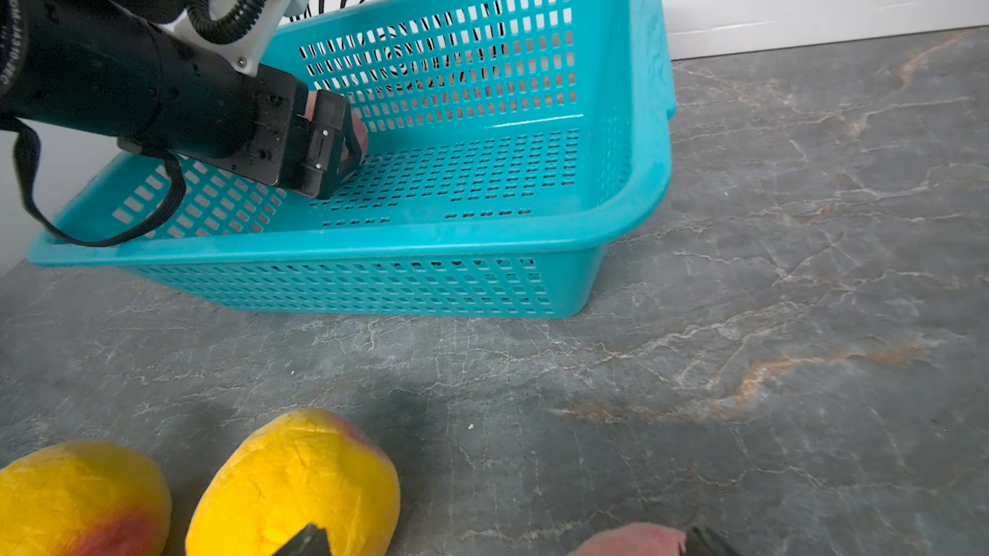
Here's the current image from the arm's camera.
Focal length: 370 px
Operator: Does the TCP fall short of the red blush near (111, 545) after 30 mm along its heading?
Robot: Yep
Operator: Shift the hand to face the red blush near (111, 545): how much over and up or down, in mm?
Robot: 189 mm left / 87 mm down
